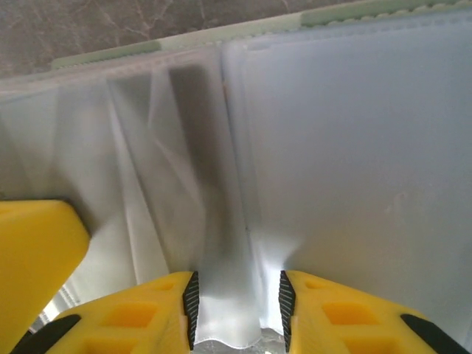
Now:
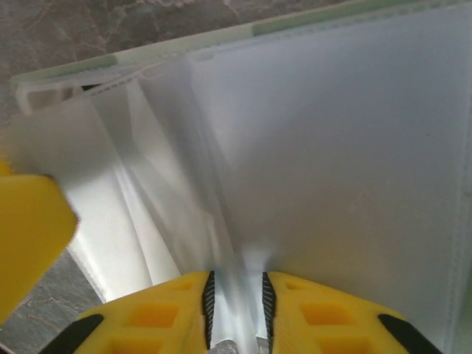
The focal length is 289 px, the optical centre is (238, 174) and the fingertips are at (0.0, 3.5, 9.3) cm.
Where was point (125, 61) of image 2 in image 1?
[169, 47]
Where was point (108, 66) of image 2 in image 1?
[150, 51]
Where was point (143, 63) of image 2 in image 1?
[182, 50]
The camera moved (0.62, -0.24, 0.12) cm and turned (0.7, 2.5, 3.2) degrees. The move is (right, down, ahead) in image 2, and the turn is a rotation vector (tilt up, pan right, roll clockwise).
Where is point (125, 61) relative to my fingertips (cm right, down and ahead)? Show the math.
Match in image 1: (169, 47)
Lens distortion: small
With the camera's turn undone = (169, 47) rotated by (-0.7, -2.5, -3.2) degrees = (149, 54)
Parallax in x = 149 - 125 = 24 px
Pixels from centre = 149 - 238 = -89 px
Depth = (focal length · move right - pixels from centre · move ahead) / parallax = (289 · 0.62 - (-89) · 0.12) / 24 = (179.18 - (-10.68)) / 24 = 189.86 / 24 = 7.9 cm
Right of the camera = (x - centre x) · depth / focal length = (125 - 238) · 7.9 / 289 = -3.1 cm
Down from the camera = (y - centre y) · depth / focal length = (61 - 174) · 7.9 / 289 = -3.1 cm
Offset = (right, down, depth) - fingertips = (-3.1, -3.1, 7.9) - (0.0, 3.5, 9.3) = (-3.1, -6.6, -1.4) cm
Would the fingertips close on that exact spot? no
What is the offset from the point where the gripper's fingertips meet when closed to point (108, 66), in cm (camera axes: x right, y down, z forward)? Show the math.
Match in image 1: (150, 51)
Lens distortion: small
With the camera's turn undone = (150, 51) rotated by (-0.7, -2.5, -3.2) degrees = (130, 59)
Parallax in x = 130 - 108 = 22 px
Pixels from centre = 130 - 238 = -108 px
Depth = (focal length · move right - pixels from centre · move ahead) / parallax = (289 · 0.62 - (-108) · 0.12) / 22 = (179.18 - (-12.96)) / 22 = 192.14 / 22 = 8.7 cm
Right of the camera = (x - centre x) · depth / focal length = (108 - 238) · 8.7 / 289 = -3.9 cm
Down from the camera = (y - centre y) · depth / focal length = (66 - 174) · 8.7 / 289 = -3.3 cm
Offset = (right, down, depth) - fingertips = (-3.9, -3.3, 8.7) - (0.0, 3.5, 9.3) = (-3.9, -6.8, -0.6) cm
Would the fingertips close on that exact spot? no
